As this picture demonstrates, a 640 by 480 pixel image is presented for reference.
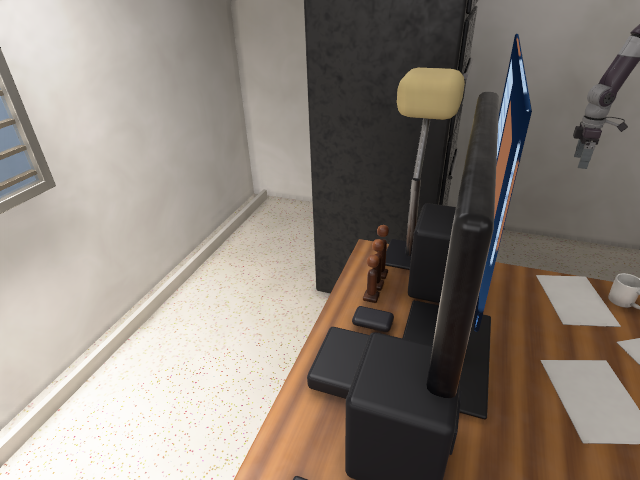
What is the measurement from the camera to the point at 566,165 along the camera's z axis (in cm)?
262.6

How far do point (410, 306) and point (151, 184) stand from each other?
1.744 m

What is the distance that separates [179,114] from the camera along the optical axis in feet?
8.265

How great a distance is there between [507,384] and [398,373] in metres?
0.416

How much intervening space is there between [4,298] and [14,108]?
2.504ft

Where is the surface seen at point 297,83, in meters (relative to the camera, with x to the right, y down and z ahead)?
(-0.156, -1.084, 2.945)

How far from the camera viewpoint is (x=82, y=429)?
1774 mm

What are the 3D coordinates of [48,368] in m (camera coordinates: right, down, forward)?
(-1.247, 0.590, 1.952)

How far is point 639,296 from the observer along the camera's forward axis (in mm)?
1255

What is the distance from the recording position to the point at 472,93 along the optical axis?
259.7 cm

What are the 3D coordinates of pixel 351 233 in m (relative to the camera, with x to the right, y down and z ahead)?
(0.161, -0.033, 2.176)

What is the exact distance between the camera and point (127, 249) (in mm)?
2299

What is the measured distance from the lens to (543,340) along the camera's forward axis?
3.681ft

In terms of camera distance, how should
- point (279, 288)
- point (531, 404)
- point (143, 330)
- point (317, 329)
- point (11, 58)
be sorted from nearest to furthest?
point (531, 404), point (317, 329), point (11, 58), point (143, 330), point (279, 288)

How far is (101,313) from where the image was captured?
220.0 cm

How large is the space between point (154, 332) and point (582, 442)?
196.0cm

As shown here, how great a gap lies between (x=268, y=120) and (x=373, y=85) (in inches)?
61.65

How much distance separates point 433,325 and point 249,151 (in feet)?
8.380

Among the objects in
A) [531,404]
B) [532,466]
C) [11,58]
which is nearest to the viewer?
[532,466]

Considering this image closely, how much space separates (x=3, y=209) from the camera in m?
1.464

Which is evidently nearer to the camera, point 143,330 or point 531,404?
point 531,404

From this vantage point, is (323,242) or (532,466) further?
(323,242)

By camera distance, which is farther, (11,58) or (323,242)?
(323,242)
